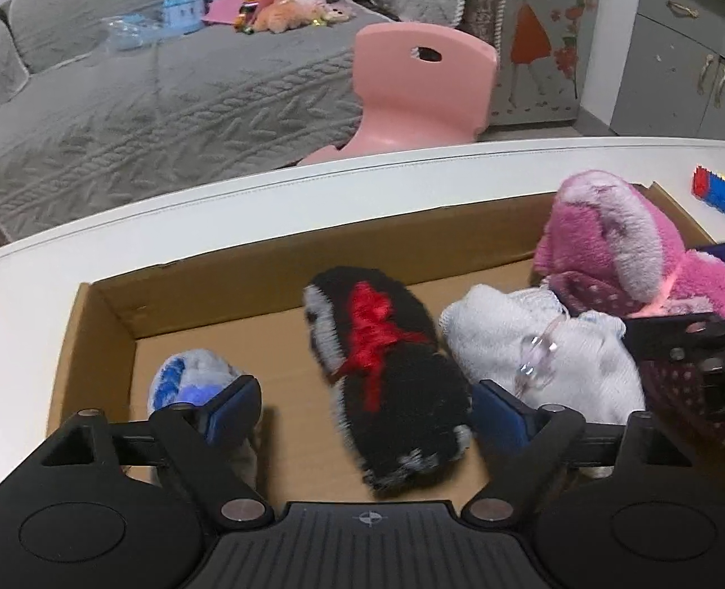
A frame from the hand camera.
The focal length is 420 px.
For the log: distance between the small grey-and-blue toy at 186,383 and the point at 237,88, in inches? About 31.0 inches.
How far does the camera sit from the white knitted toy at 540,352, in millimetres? About 139 millimetres.
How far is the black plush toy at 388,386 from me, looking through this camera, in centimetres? About 12.5 centimetres.
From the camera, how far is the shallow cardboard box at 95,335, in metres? About 0.160 metres.
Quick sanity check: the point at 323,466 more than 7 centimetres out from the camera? Yep.
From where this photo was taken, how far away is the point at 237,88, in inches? About 30.0 inches.
